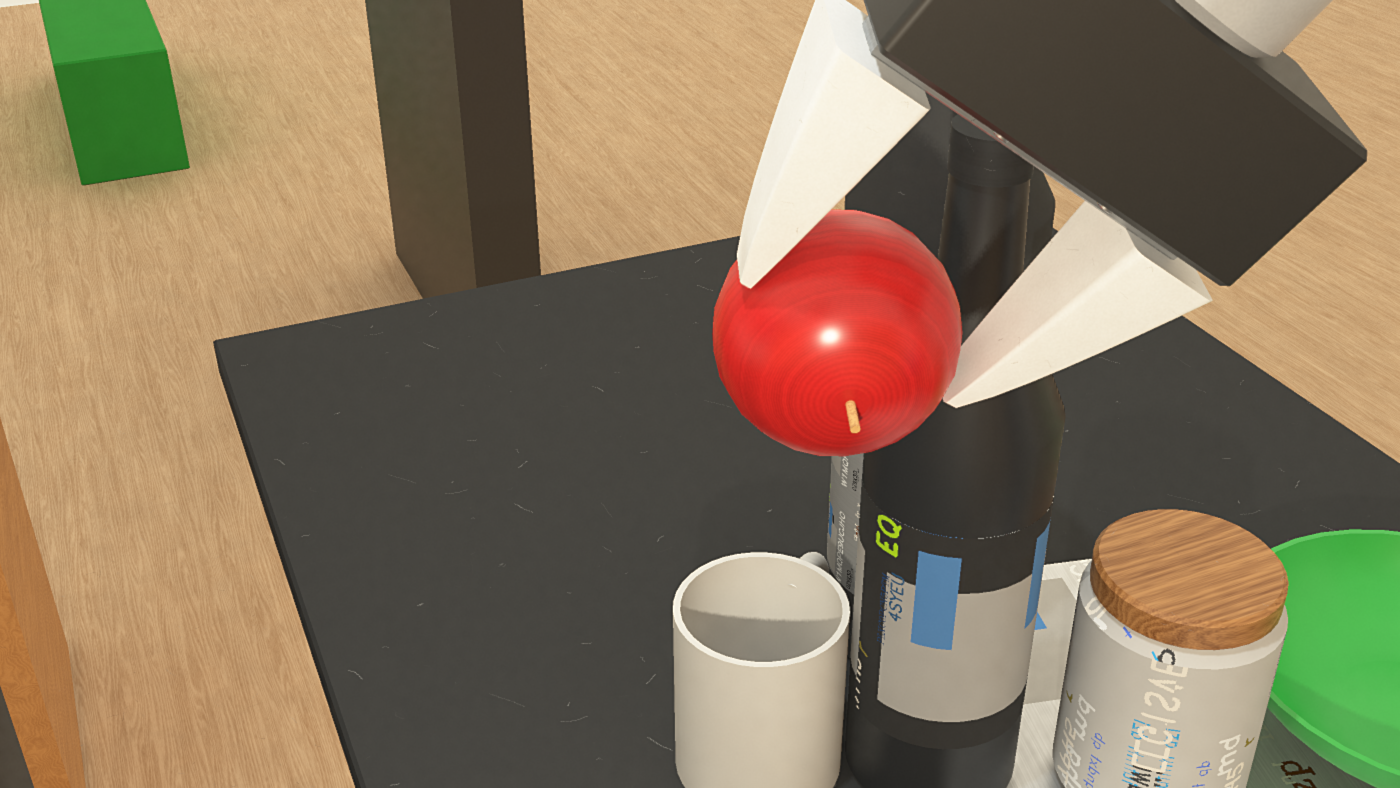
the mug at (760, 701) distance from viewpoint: 616 mm
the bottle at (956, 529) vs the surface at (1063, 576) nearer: the bottle at (956, 529)
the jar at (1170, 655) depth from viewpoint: 588 mm
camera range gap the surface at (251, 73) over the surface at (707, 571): 3270 mm
